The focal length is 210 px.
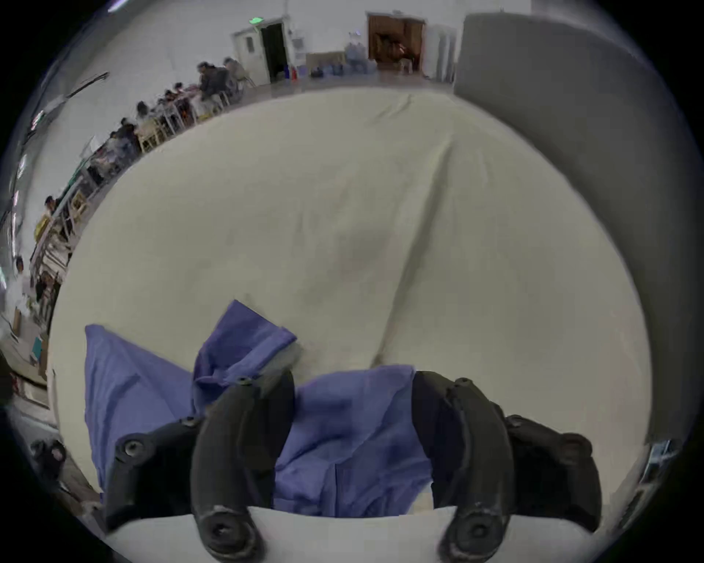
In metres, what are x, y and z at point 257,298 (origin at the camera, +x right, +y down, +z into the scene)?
(-0.094, 0.017, 0.195)

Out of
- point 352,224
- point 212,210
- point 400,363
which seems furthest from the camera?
point 212,210

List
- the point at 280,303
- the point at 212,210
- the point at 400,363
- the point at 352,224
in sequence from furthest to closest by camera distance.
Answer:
the point at 212,210 > the point at 352,224 > the point at 280,303 > the point at 400,363

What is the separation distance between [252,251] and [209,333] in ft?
0.34

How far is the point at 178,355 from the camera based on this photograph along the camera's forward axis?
6.69 inches

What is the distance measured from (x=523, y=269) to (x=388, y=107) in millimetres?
515

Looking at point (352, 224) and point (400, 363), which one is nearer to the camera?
point (400, 363)

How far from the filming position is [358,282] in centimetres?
19.6

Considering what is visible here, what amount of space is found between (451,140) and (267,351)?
1.534ft

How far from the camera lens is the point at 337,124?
37.2 centimetres

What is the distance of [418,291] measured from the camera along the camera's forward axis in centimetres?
18.8

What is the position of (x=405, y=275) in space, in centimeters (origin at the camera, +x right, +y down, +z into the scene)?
(5.2, -0.6, 19.6)

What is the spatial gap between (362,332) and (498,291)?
0.15m

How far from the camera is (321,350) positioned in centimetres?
16.9

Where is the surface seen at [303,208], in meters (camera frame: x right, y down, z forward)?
(-0.061, -0.092, 0.247)

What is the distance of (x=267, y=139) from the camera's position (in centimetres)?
36.2

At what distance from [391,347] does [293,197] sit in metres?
0.22

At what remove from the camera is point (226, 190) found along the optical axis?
285mm

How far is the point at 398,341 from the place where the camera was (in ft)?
0.55

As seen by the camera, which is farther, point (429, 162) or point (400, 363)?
point (429, 162)

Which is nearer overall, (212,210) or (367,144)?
(212,210)

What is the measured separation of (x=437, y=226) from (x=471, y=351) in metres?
0.14

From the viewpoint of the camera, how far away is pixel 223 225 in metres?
0.25
